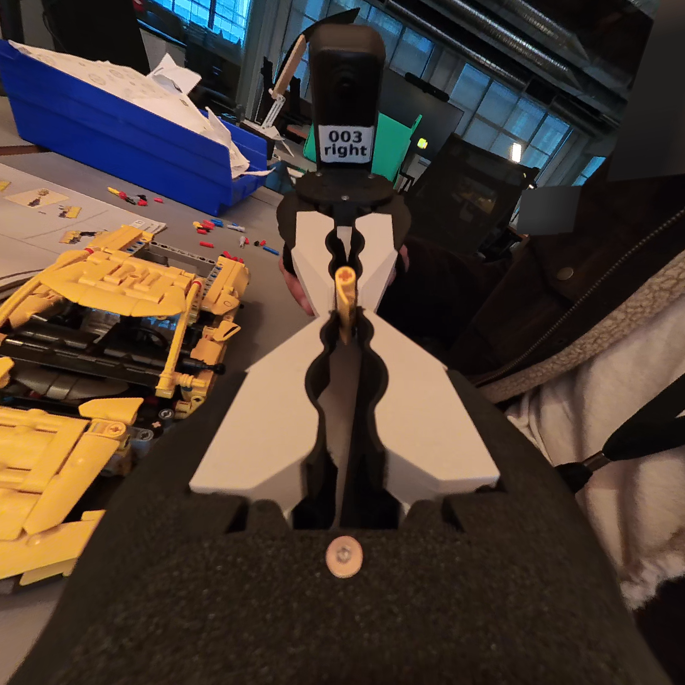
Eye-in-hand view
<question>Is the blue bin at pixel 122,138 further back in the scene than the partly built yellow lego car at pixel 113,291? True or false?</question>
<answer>True.</answer>
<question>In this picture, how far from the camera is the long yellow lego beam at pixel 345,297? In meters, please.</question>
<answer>The depth is 0.129 meters.</answer>
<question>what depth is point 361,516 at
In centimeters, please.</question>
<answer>Maybe 18.7 centimeters.</answer>
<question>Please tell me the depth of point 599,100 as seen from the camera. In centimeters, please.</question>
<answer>It's 452.0 centimeters away.</answer>
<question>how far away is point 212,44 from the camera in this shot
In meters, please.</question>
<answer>Roughly 4.902 meters from the viewpoint.</answer>
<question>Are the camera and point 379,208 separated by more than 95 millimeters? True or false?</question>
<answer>True.</answer>
